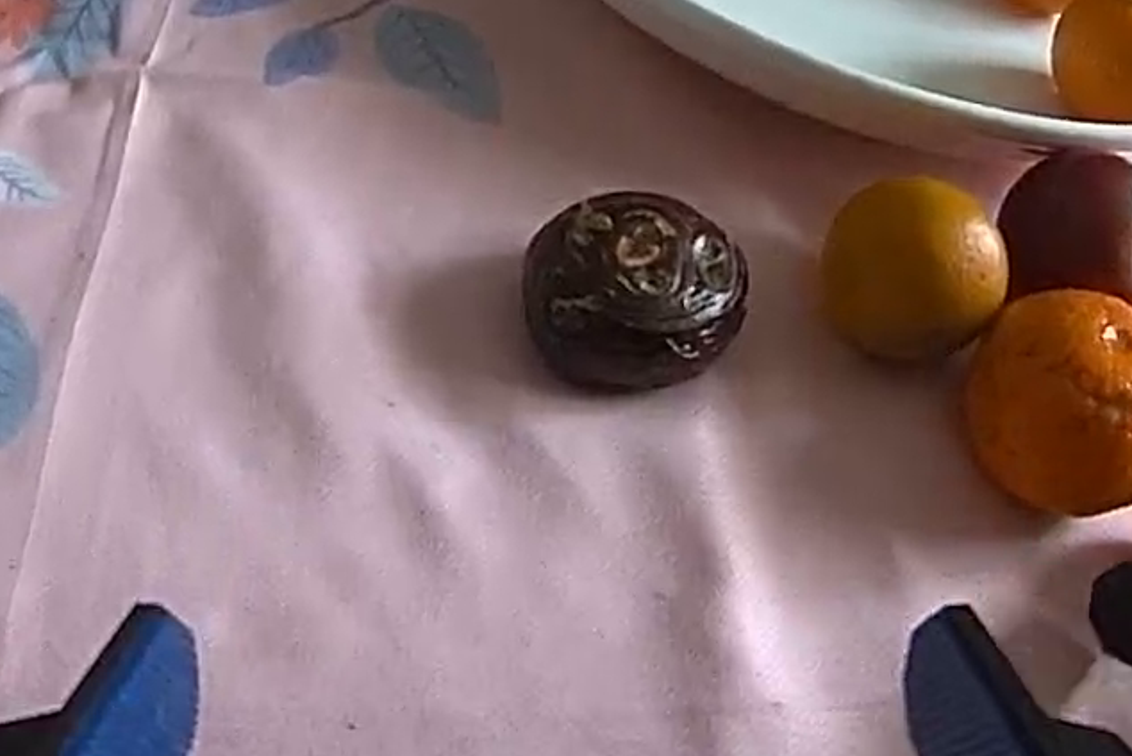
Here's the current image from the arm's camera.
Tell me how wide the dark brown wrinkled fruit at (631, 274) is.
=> ~0.042 m
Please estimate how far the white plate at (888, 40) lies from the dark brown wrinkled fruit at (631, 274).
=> ~0.127 m
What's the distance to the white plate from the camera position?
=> ~0.273 m
